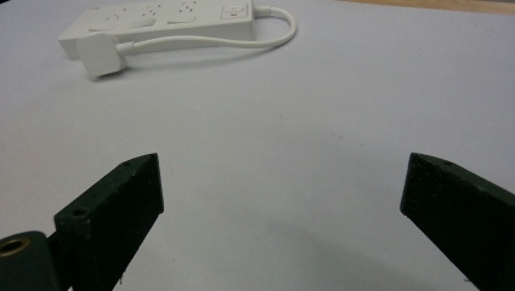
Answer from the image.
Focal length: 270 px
| the plug at [102, 60] grasp width | 3.7 cm |
| the plug at [102, 60] → the white plastic power strip at [196, 20] length | 10.2 cm |
